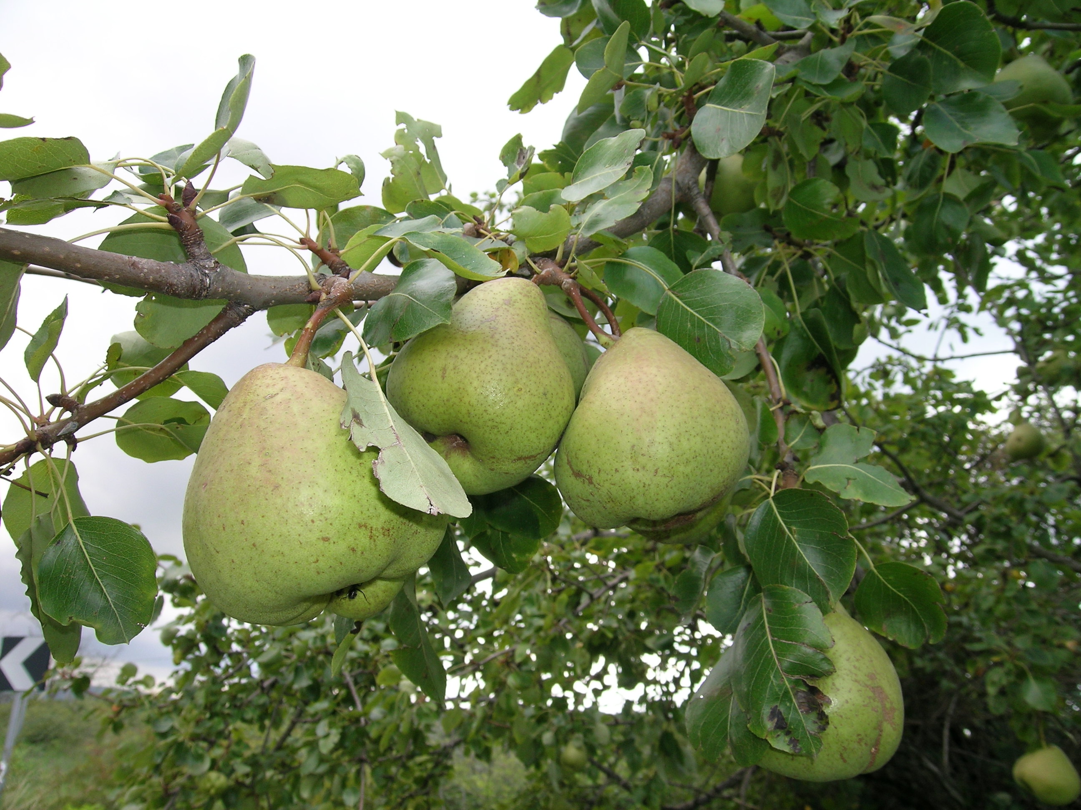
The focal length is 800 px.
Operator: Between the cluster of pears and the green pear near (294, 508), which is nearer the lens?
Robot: the green pear
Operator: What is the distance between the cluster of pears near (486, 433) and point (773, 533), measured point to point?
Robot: 4.9 inches
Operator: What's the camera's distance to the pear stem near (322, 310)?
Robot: 11.4 inches
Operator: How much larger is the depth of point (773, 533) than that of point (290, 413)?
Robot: 2.6 inches
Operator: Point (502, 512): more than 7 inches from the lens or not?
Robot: yes
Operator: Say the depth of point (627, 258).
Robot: 14.1 inches
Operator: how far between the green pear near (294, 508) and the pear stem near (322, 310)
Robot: 3.2 inches
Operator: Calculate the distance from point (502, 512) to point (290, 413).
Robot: 5.8 inches
